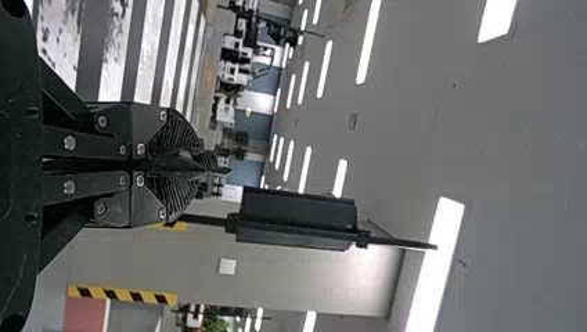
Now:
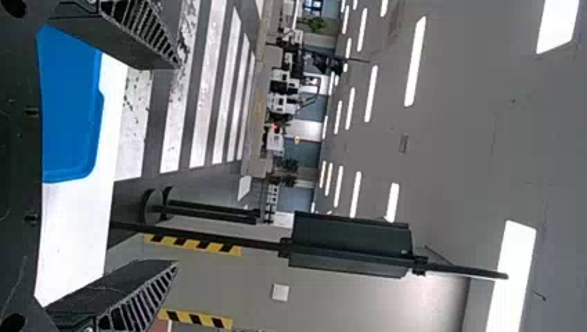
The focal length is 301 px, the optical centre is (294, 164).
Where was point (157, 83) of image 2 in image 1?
[87, 39]
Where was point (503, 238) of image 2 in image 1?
[435, 213]
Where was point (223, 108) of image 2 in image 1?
[168, 73]
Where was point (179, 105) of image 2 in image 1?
[115, 66]
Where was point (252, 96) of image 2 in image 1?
[201, 62]
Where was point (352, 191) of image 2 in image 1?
[302, 166]
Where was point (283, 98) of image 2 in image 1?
[234, 68]
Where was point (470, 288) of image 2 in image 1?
[404, 258]
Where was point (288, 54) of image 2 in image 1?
[241, 20]
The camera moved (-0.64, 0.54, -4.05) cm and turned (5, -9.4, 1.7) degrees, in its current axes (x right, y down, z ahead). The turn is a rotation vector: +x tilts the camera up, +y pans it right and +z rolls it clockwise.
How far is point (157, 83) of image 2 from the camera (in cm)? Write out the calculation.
Same point in image 1: (87, 39)
Lens distortion: small
Without the rotation = (87, 39) rotated by (-5, 9.4, -1.7) degrees = (155, 83)
Disparity in x = 155 − 157 = -2 px, too small to triangulate
Depth by eye ≈ 220.5 cm
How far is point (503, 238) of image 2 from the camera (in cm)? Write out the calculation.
Same point in image 1: (435, 213)
Lens distortion: small
Without the rotation = (435, 213) rotated by (-5, 9.4, -1.7) degrees = (506, 241)
Disparity in x = 506 − 503 = 3 px, too small to triangulate
Depth by eye ≈ 208.8 cm
